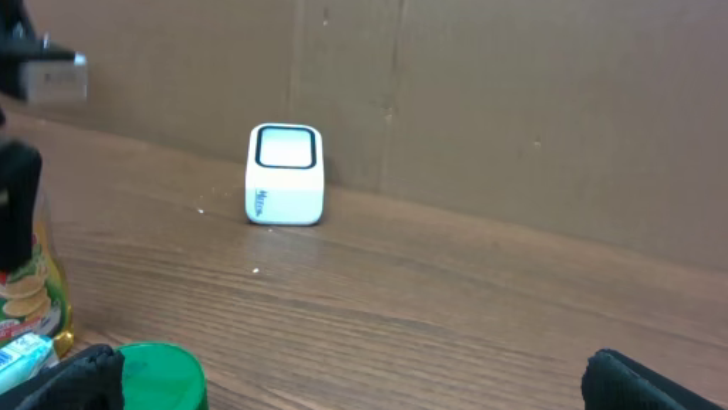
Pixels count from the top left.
Would point (x=112, y=81) be farther from the viewpoint than point (x=283, y=176)? Reply YES or NO. -> YES
How far away from the viewer does point (x=518, y=23) sit? (in cm) -> 52.6 cm
From where this photo was taken, how far away is point (x=192, y=193)? (in cm) -> 59.7 cm
Roughly how far is point (x=90, y=287) from point (x=192, y=193) in the actual scene? (in cm) -> 21.3 cm
Which of these is closer to the viewer: point (x=426, y=223) or point (x=241, y=332)? -> point (x=241, y=332)
Depth to point (x=90, y=287), please. (in cm) -> 40.4 cm
